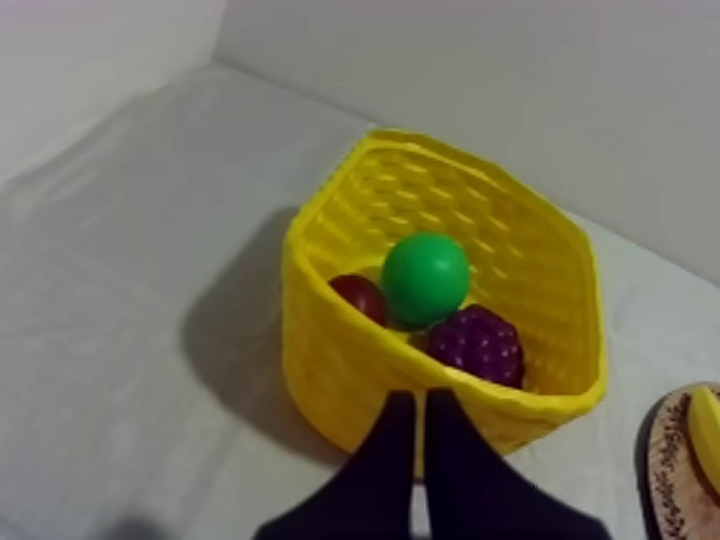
deeper object, pixel 702,82 vs the green fruit @ 426,277: pixel 702,82
nearest pick (pixel 55,102, pixel 311,72): pixel 55,102
pixel 13,342 vs pixel 457,167 nearer: pixel 13,342
pixel 295,135 vs pixel 571,411 farther: pixel 295,135
Euclidean distance the green fruit @ 426,277 to pixel 571,411: 0.159 meters
